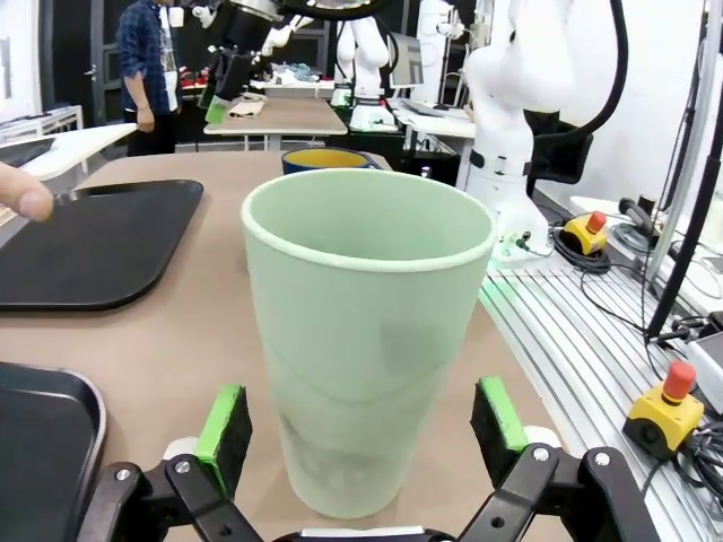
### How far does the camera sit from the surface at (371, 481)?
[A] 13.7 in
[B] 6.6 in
[B]

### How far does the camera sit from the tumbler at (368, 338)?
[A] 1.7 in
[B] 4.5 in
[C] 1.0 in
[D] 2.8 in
[B]

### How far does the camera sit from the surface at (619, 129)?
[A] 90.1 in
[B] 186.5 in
[A]

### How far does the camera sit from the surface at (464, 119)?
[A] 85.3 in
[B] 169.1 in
[A]

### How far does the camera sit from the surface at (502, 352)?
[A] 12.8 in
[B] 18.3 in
[A]

